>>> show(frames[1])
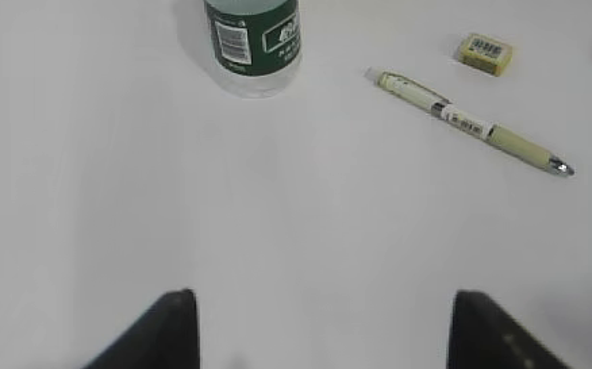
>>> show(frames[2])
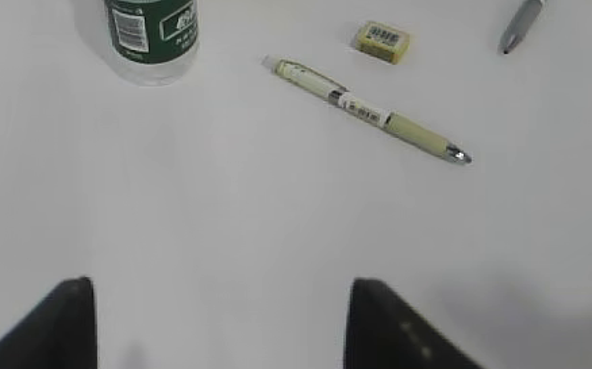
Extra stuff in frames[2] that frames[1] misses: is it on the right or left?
right

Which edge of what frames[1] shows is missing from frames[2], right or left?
left

